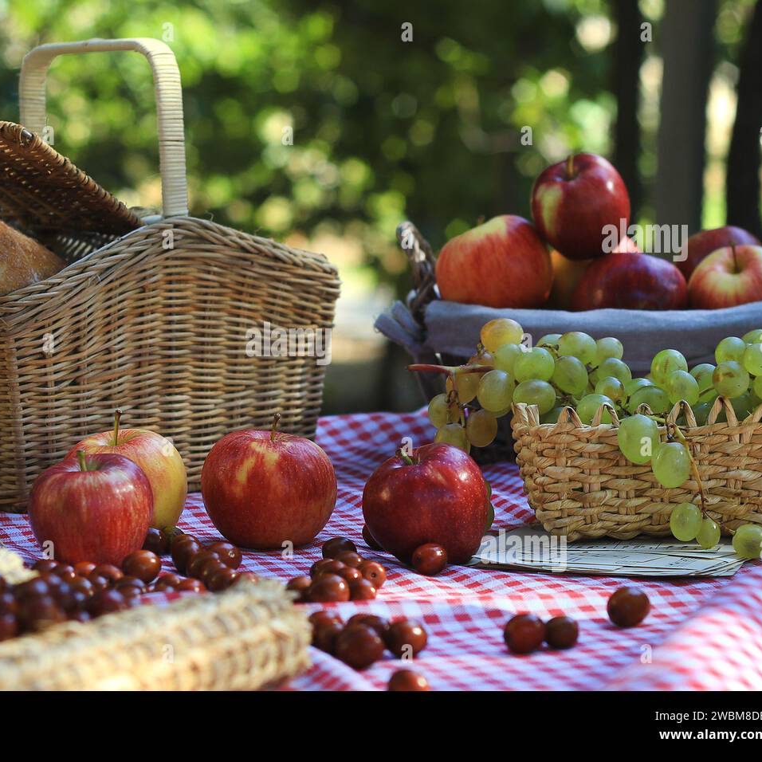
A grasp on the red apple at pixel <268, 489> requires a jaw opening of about 3.2 inches.
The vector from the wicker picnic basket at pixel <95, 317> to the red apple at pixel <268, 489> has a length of 7.1 inches.
